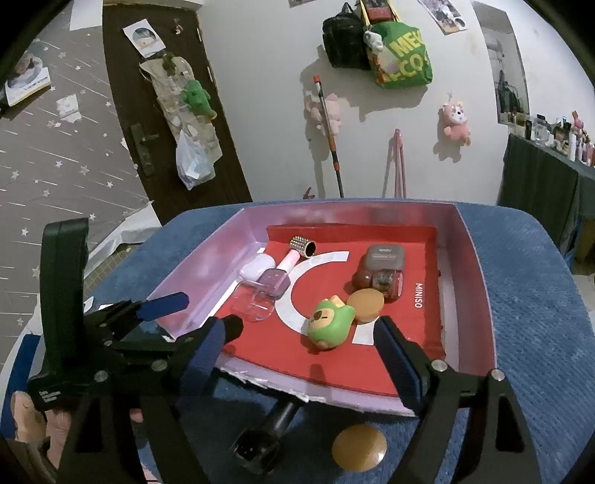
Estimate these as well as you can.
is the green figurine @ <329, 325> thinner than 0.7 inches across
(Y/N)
N
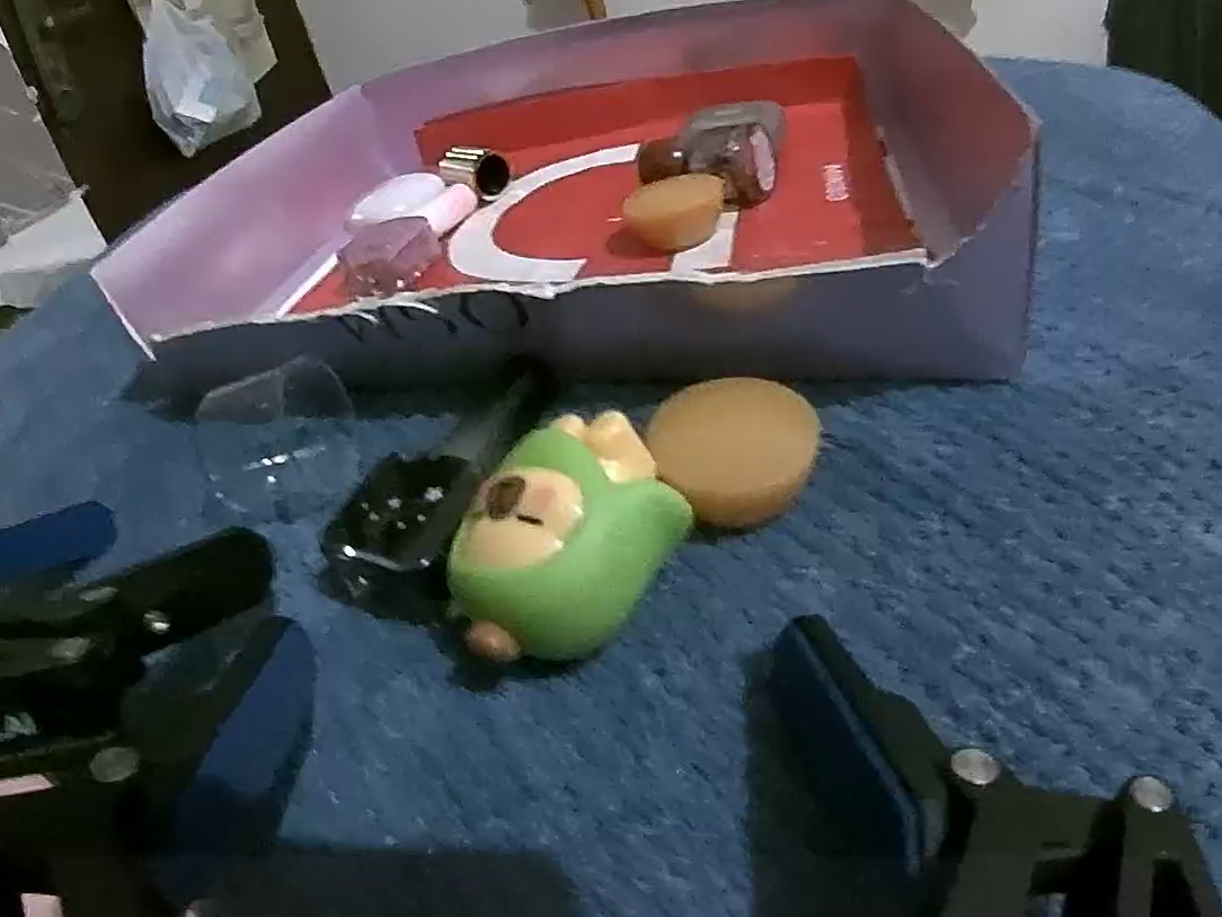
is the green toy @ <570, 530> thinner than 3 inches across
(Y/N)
Y
